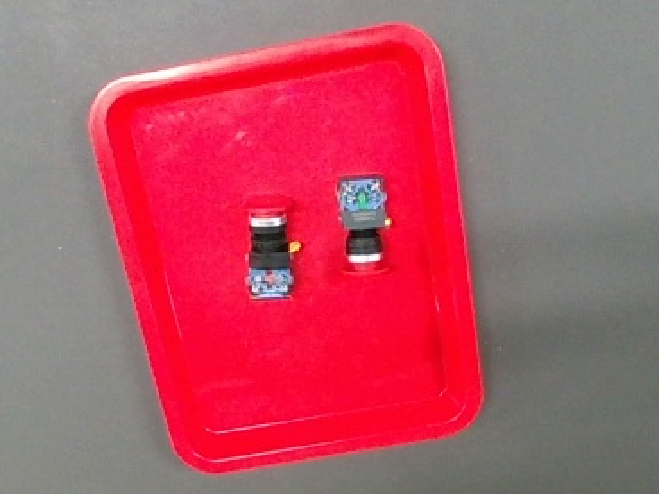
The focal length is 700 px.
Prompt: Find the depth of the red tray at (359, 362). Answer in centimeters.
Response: 59.7

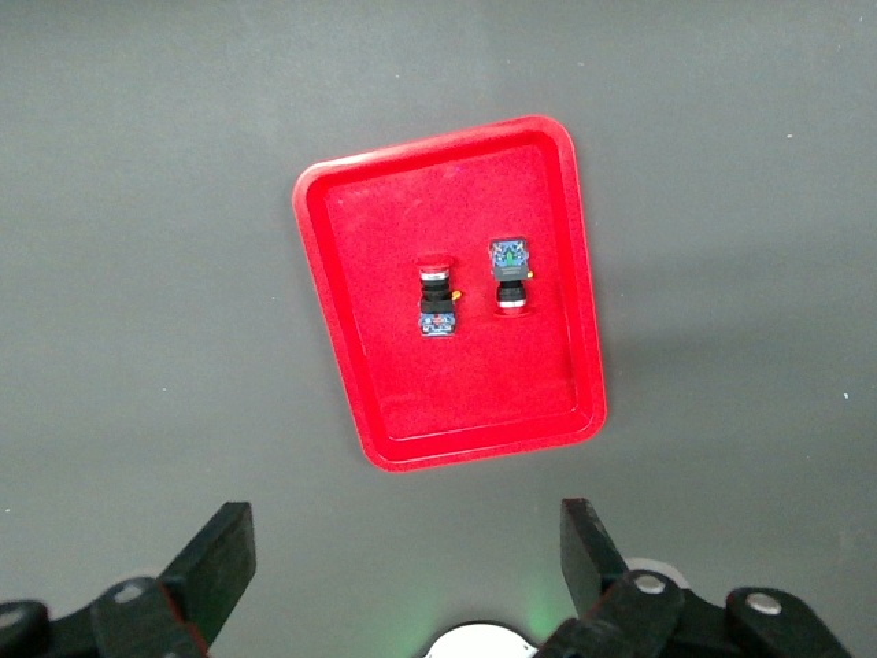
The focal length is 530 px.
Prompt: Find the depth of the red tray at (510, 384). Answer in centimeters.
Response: 58.0

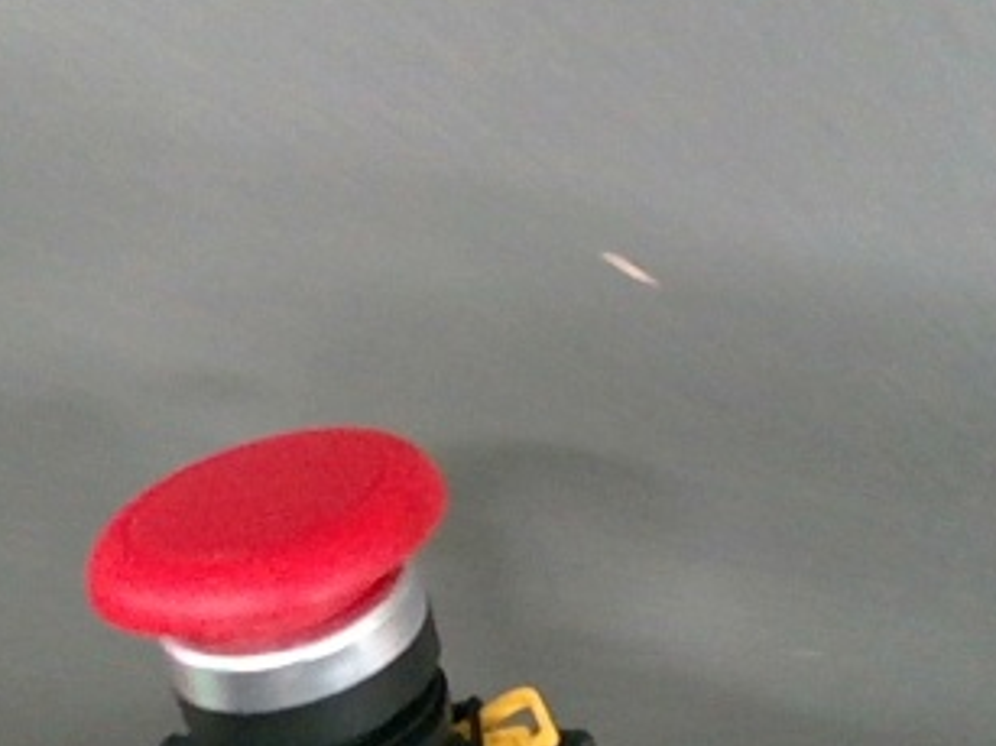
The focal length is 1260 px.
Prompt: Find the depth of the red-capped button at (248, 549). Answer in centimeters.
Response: 13.2

